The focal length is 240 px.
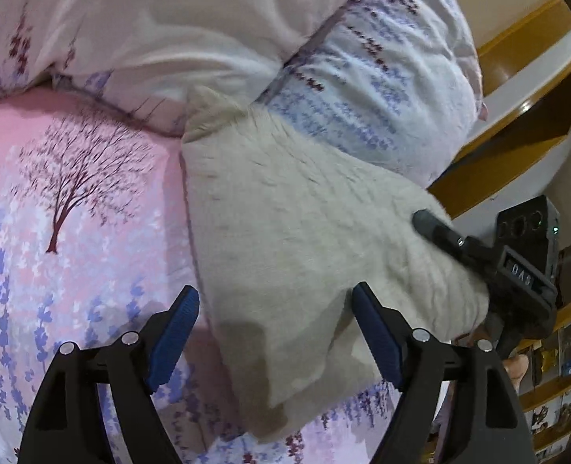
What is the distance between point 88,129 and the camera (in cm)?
12.1

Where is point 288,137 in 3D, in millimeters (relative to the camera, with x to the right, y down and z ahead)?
(3, -73, 180)

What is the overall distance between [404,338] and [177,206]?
153 mm

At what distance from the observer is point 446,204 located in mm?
1417

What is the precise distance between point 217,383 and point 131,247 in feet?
0.310

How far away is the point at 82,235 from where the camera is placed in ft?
0.330

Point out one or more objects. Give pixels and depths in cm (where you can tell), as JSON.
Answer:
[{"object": "pink floral bed sheet", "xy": [60, 204]}, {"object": "bunched floral quilt", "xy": [356, 86], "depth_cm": 22.1}, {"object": "beige knitted garment", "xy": [309, 244], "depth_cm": 13.2}]

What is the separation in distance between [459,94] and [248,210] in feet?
1.248

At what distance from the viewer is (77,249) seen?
96 millimetres

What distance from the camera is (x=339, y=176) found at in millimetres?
163

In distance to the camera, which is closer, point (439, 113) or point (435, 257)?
point (435, 257)

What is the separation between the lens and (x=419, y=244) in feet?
0.484

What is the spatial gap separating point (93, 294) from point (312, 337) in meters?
0.116

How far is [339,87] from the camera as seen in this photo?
22.2 centimetres

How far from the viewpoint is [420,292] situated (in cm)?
13.6

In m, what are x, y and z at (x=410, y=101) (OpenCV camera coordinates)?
(0.161, -0.162, 0.247)

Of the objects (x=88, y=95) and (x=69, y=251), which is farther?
(x=88, y=95)

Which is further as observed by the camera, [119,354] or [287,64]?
[287,64]
